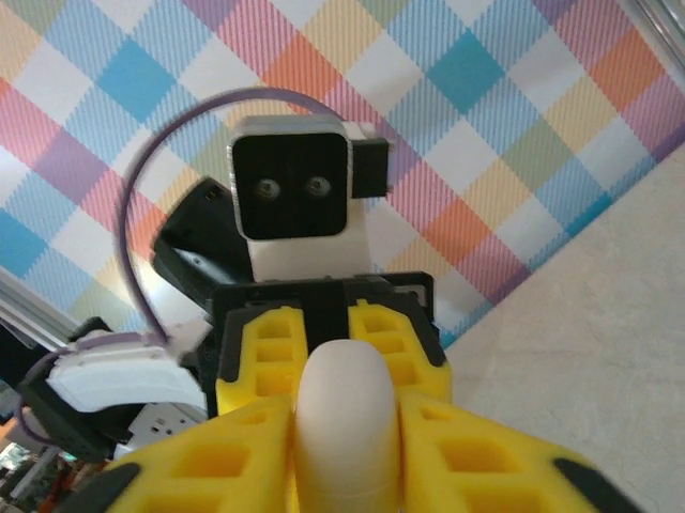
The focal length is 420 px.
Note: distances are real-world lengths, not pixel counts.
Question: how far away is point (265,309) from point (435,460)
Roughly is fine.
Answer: around 9 cm

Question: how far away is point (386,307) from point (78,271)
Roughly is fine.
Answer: around 72 cm

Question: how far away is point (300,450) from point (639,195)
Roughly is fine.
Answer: around 70 cm

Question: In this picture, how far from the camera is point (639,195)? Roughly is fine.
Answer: around 60 cm

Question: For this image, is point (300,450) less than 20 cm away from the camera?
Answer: yes

